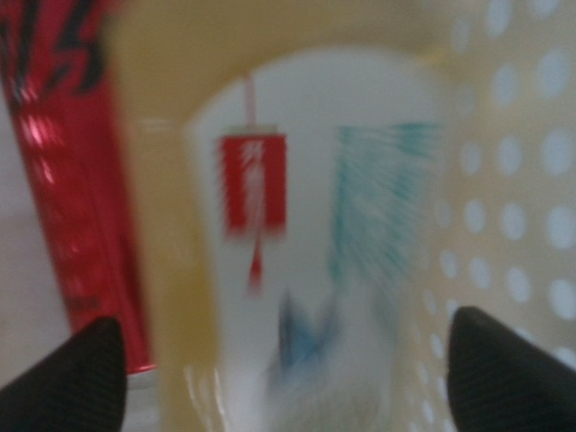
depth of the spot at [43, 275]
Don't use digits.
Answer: Twenty-two centimetres.
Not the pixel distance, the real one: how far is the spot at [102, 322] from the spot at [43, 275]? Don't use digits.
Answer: Thirteen centimetres.
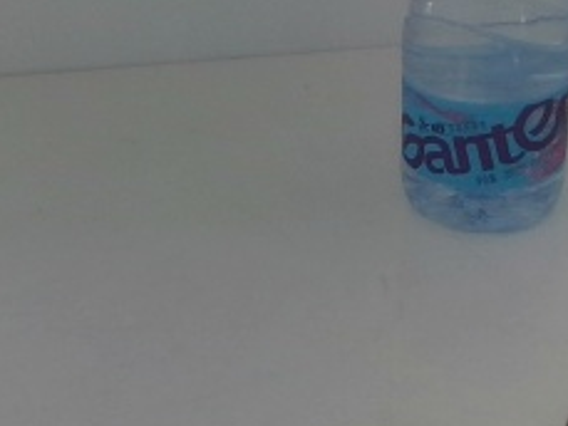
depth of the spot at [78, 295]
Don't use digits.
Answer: Forty-four centimetres.
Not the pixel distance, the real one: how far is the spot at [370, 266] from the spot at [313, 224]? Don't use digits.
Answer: Four centimetres.
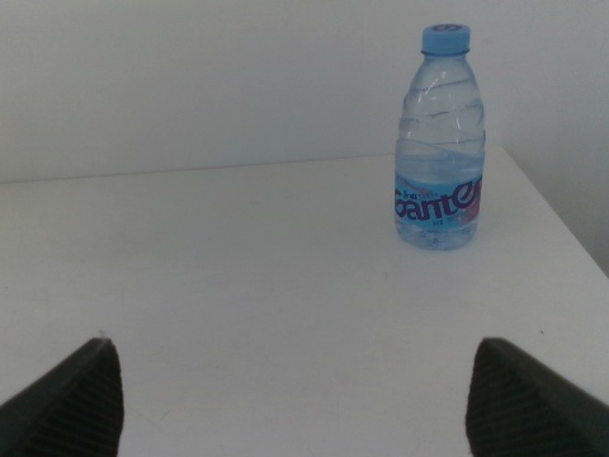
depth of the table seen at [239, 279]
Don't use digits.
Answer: Forty-five centimetres.
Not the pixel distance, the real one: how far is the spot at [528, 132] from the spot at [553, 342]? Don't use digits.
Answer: Thirty-one centimetres.
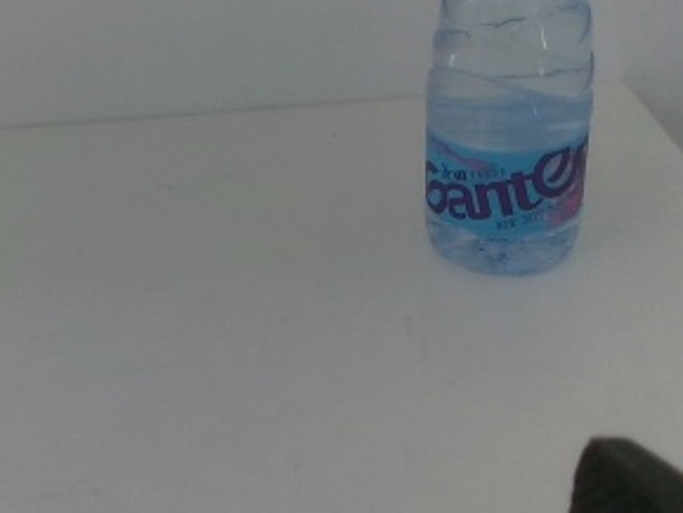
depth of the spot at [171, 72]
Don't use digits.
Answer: Sixty-one centimetres.
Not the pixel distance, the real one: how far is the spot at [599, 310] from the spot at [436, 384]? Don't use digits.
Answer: Eight centimetres.
